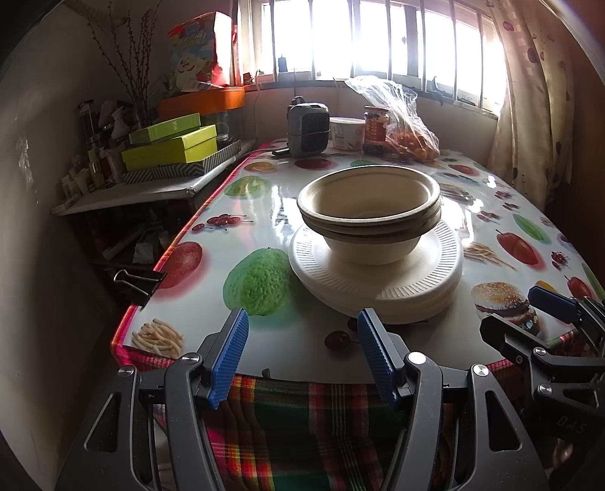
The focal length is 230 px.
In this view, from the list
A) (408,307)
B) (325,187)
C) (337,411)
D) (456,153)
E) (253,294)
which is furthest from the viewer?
(456,153)

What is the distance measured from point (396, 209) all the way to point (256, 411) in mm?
227

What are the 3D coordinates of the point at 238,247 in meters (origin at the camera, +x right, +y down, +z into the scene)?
(-0.072, -0.007, 0.261)

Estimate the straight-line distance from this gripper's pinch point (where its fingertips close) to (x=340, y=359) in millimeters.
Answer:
55

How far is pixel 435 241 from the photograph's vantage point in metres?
0.21

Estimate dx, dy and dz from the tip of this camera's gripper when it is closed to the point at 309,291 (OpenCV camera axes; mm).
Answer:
(7, -4, 59)

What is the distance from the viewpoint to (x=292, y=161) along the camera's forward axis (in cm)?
51.1

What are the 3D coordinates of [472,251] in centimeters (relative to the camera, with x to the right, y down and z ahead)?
(21.6, -0.3, 23.7)

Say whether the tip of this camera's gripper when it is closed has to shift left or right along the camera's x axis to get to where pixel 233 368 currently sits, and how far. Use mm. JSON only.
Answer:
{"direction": "left", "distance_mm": 30}

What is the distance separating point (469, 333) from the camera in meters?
0.15

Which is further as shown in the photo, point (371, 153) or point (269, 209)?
point (371, 153)

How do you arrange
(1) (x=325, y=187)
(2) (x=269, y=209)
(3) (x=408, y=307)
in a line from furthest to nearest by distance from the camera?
(2) (x=269, y=209) → (1) (x=325, y=187) → (3) (x=408, y=307)

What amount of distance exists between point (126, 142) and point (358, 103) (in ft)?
2.66

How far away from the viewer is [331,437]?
0.12 meters

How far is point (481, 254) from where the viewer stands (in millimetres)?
232

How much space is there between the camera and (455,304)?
178 mm

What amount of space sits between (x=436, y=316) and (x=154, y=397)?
204mm

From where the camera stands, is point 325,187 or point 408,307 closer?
point 408,307

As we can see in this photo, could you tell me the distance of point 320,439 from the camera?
0.393 feet

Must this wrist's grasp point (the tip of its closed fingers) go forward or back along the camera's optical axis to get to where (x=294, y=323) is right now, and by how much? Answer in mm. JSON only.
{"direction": "forward", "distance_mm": 49}

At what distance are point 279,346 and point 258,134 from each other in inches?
32.68

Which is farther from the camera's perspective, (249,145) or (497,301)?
(249,145)

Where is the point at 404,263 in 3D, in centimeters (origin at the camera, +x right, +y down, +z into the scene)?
(9.5, 0.9, 19.9)

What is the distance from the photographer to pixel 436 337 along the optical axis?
0.511 feet

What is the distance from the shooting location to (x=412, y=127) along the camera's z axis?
0.53 metres

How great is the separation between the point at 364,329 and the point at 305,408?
0.08m

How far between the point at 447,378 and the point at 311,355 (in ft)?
0.36
